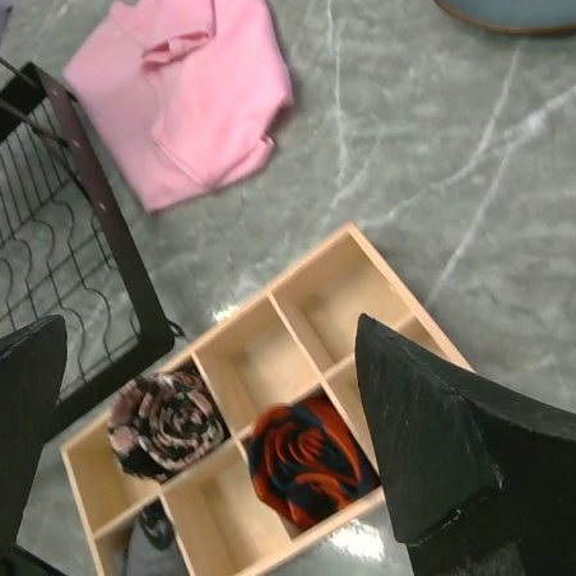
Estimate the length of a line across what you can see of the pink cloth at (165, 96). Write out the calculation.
Actual size ≈ 22.3 cm
Edge pixels: (100, 136), (273, 32)
Size in the image = sqrt((273 - 100)^2 + (136 - 32)^2) = 202 px
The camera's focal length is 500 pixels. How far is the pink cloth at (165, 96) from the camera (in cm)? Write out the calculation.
Distance from the camera = focal length * actual size / size in the image = 500 * 22.3 / 202 = 55.2 cm
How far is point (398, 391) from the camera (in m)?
0.109
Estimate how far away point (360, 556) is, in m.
0.339
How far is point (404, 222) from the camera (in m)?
0.387
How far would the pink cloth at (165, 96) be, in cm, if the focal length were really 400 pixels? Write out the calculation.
Distance from the camera = focal length * actual size / size in the image = 400 * 22.3 / 202 = 44.2 cm
